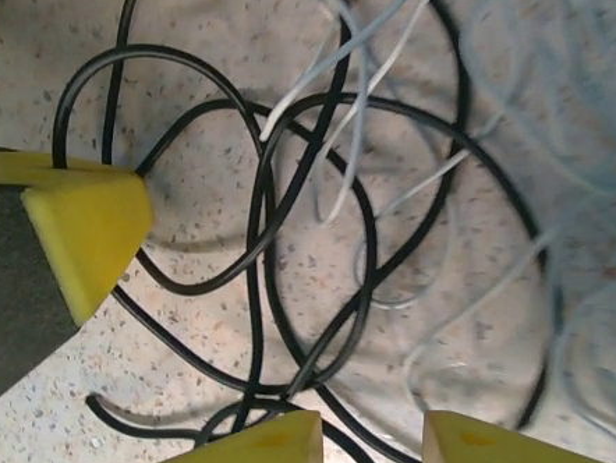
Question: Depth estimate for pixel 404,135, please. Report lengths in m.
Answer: roughly 0.15 meters

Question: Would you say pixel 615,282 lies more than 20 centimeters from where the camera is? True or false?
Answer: false

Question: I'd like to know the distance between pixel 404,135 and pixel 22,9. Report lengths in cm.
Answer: roughly 16 centimeters

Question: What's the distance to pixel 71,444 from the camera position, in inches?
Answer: roughly 8 inches

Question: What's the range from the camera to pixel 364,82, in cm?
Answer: roughly 15 centimeters

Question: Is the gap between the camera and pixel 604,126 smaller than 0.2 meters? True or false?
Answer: true

